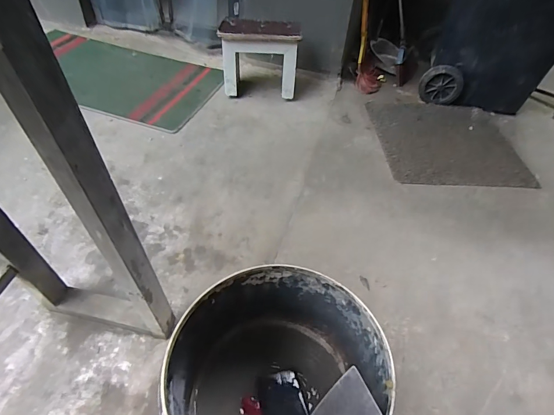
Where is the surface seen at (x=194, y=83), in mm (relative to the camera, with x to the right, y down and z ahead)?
(-353, -526, 1512)

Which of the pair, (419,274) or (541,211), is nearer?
(419,274)

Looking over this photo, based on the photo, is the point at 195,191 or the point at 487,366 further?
the point at 195,191

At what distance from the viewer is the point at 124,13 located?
1745mm

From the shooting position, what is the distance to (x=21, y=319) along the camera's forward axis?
853mm

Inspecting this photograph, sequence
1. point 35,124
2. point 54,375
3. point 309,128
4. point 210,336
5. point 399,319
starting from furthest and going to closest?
point 309,128
point 399,319
point 54,375
point 210,336
point 35,124

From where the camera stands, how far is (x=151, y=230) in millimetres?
1044

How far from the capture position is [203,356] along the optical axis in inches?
24.66

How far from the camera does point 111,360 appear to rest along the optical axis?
79.8 centimetres

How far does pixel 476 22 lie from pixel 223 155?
110.6 cm

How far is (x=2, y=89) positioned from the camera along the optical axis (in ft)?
1.19

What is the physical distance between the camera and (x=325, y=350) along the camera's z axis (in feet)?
2.24

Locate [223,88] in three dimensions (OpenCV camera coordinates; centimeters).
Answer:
(-22.6, -50.1, 149.6)

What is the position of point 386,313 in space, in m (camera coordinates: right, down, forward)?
(0.280, 0.272, 0.912)

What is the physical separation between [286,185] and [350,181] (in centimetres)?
22.2

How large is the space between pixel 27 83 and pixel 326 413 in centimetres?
48.8

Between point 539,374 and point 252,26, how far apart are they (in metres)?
1.43

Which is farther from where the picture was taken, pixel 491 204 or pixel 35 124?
pixel 491 204

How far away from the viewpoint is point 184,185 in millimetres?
1150

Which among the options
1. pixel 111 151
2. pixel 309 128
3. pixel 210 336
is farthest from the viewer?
pixel 309 128

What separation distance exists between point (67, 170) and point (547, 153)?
5.561 feet

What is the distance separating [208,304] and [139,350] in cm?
37.4

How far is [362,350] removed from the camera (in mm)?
570
